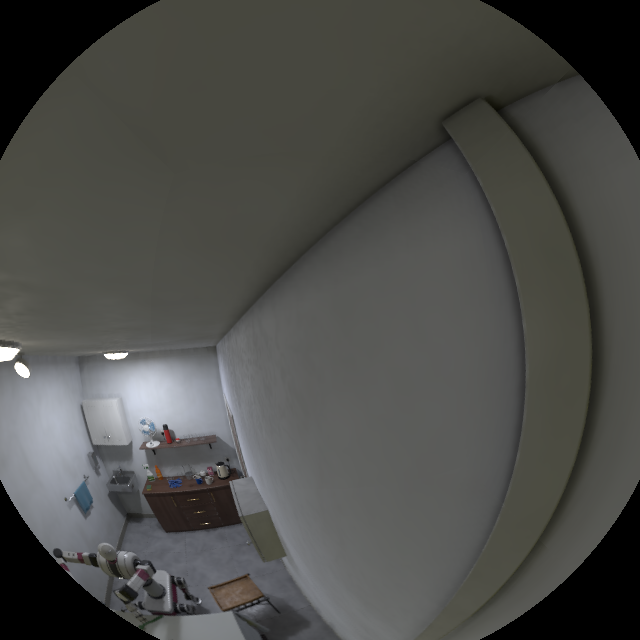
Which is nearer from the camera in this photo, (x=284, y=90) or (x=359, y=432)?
(x=284, y=90)

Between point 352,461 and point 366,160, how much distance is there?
201 millimetres

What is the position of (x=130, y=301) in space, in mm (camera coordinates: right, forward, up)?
(-266, 219, 26)

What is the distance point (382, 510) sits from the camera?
11.4 cm

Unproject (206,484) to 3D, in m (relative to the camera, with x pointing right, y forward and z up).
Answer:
(-1.455, 1.923, -2.109)

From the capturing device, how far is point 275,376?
300mm

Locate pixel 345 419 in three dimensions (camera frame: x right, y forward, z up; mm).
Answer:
(20, 153, -76)

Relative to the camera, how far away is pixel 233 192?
3.64 inches

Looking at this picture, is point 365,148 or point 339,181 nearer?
point 365,148

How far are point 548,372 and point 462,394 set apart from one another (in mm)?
42

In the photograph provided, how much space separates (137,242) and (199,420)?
303.2 cm

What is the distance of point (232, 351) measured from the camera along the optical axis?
0.792 m

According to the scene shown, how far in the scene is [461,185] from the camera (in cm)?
6.5

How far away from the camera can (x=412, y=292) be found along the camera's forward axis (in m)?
0.097

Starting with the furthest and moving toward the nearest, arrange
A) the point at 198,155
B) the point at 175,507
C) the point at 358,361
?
the point at 175,507 > the point at 358,361 > the point at 198,155

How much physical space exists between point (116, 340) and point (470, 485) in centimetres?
106.0

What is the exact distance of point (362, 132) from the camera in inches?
2.52

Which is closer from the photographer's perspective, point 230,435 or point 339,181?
point 339,181

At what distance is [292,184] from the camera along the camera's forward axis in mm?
96

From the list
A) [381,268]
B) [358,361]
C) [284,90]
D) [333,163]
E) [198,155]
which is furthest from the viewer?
[358,361]

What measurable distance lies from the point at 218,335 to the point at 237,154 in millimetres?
1059

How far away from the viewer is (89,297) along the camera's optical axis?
0.158 m

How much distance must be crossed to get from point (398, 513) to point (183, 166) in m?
0.235
